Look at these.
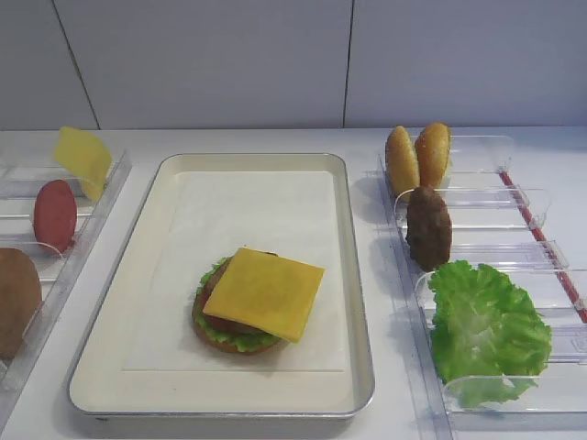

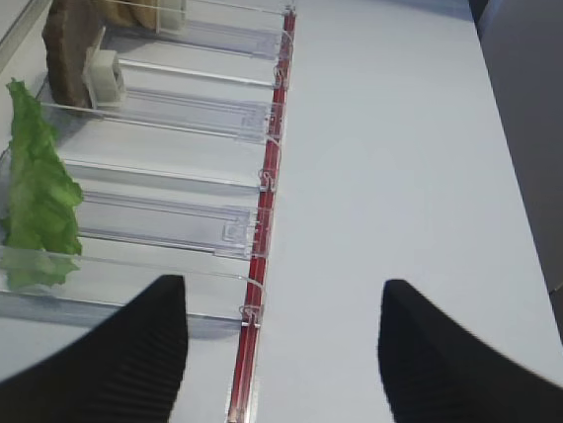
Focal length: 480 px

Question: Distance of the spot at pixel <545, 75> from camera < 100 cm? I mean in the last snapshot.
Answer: Yes.

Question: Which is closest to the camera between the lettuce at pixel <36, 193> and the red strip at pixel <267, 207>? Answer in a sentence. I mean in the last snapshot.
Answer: That would be the lettuce.

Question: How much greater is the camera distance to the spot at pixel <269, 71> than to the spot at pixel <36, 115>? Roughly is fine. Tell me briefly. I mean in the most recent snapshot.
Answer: Approximately 19 cm.

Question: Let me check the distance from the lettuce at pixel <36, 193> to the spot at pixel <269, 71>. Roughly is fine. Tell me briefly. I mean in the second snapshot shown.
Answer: Roughly 25 cm in a straight line.

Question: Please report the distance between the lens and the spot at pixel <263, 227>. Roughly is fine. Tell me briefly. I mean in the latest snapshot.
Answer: Maybe 34 cm.

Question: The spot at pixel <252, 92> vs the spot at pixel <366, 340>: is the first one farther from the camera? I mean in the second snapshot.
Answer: Yes.

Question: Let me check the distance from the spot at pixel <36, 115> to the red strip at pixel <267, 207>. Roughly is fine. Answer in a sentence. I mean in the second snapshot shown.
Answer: I get 16 cm.

